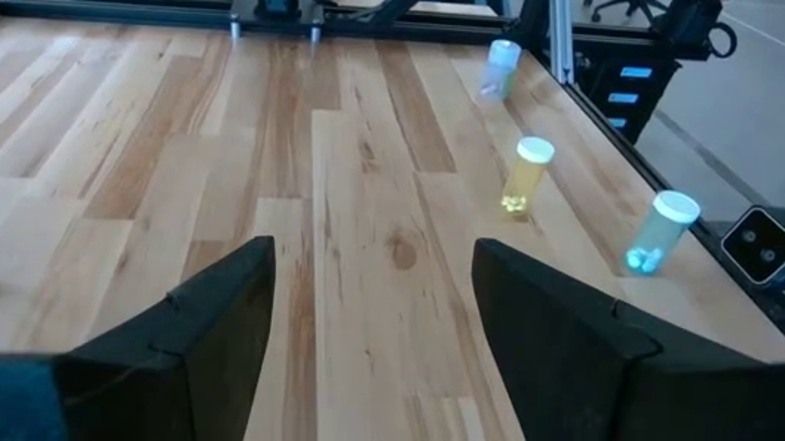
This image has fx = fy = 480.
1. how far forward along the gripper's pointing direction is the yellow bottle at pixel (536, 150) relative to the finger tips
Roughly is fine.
25 cm.
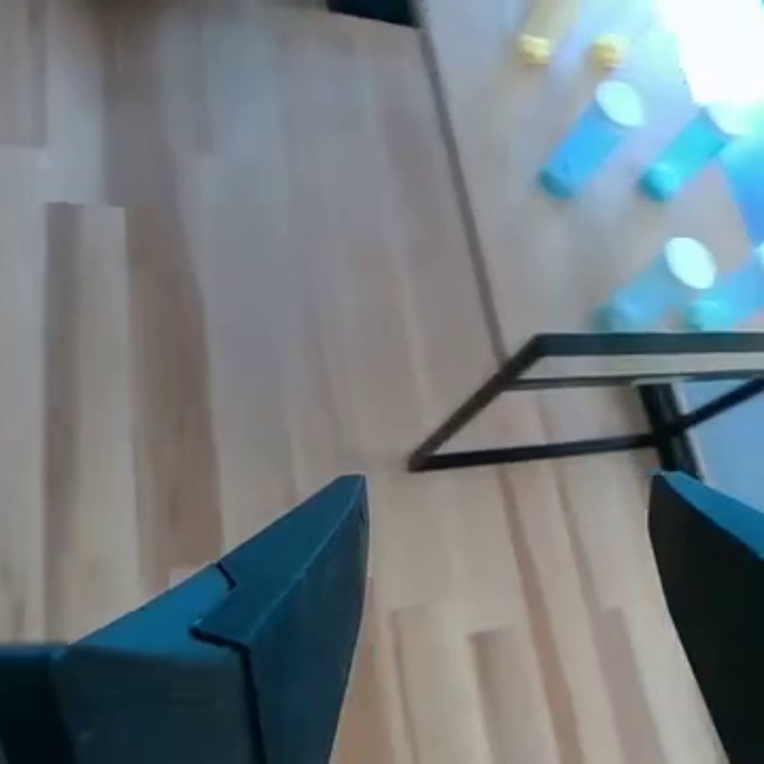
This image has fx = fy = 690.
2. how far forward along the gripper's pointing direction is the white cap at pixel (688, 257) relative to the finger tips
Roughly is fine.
21 cm.
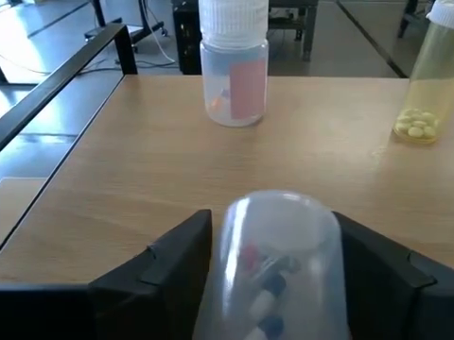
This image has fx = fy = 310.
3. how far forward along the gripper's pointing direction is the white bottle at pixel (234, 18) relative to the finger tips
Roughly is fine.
5 cm.
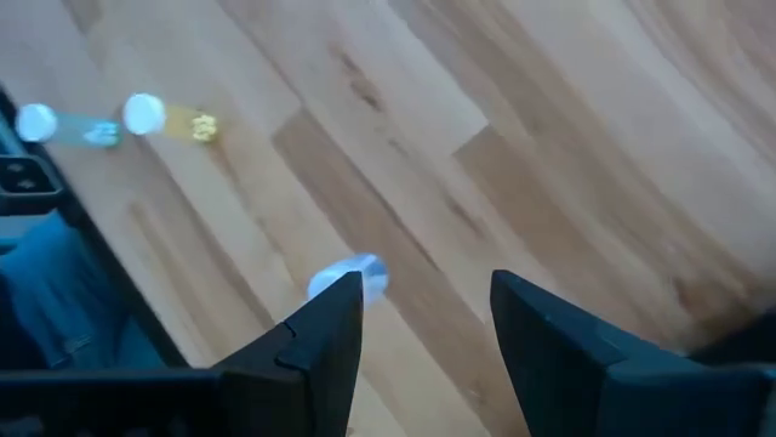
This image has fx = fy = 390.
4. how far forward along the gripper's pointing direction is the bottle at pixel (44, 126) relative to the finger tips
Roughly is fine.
19 cm.
